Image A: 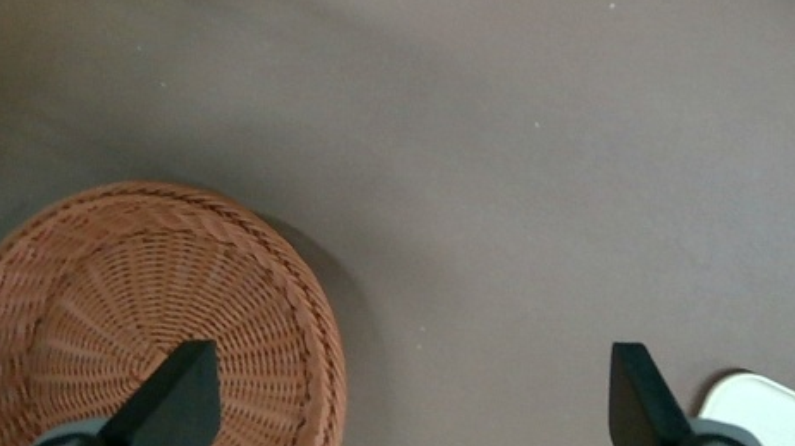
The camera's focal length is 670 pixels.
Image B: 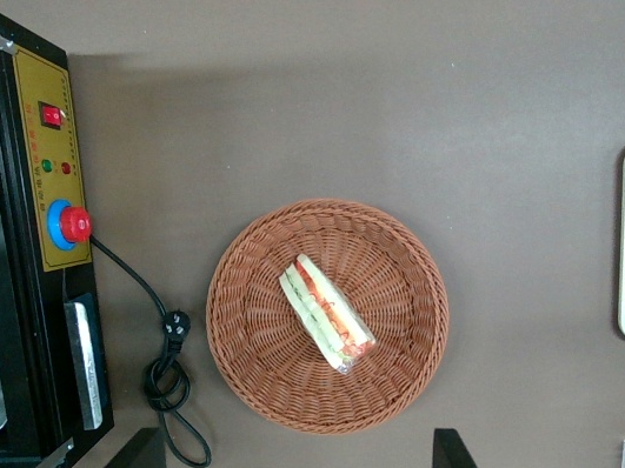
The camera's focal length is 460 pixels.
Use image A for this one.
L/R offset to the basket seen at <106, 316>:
264mm to the left
